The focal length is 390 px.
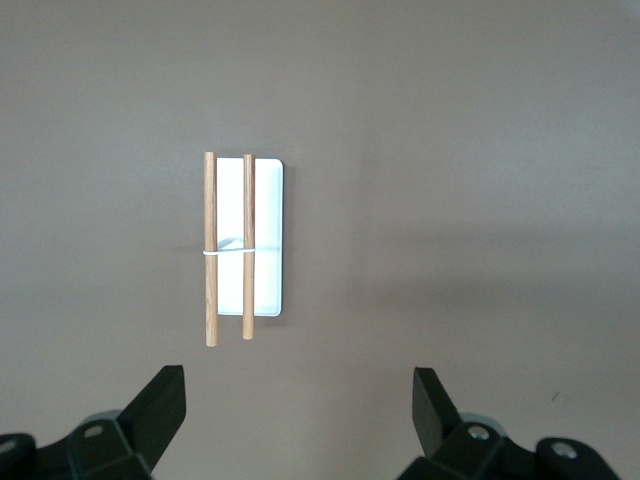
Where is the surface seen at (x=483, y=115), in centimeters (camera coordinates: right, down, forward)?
(23.9, -19.2, 57.3)

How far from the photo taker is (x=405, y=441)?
63.8 cm

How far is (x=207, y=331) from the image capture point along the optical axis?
0.497 m

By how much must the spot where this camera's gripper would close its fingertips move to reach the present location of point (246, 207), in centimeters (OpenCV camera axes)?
(-8.7, -10.9, 32.9)

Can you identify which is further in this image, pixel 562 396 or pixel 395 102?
pixel 562 396

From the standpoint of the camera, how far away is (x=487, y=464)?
0.304ft

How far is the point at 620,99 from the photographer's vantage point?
1.862 feet

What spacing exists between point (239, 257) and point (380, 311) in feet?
0.774

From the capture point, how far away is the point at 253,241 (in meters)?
0.503

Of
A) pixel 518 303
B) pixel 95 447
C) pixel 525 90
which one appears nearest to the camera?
pixel 95 447

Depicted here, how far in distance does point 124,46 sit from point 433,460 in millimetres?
672

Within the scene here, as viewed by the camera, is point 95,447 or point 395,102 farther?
point 395,102

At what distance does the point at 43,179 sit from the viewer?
59.6 cm

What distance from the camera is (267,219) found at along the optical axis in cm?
59.0

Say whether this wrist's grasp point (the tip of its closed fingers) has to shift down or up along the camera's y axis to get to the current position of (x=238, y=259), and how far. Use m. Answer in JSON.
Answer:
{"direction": "up", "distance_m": 0.039}

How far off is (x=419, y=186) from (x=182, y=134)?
0.367m

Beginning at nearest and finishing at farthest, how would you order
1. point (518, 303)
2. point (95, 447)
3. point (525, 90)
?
point (95, 447) < point (525, 90) < point (518, 303)

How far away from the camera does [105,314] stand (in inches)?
24.42

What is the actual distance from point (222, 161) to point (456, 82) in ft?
1.203

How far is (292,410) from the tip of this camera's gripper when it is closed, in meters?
0.517

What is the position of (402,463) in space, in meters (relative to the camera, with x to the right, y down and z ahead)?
(0.133, 0.366, 0.643)

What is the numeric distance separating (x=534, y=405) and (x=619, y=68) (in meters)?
0.531

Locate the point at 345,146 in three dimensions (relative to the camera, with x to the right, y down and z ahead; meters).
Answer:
(0.034, -0.147, 0.582)

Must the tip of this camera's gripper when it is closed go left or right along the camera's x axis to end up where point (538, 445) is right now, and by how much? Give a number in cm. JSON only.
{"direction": "right", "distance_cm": 6.6}

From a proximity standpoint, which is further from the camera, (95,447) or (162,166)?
(162,166)

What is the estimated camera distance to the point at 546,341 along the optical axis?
0.614 m

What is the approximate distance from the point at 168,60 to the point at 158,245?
27.9cm
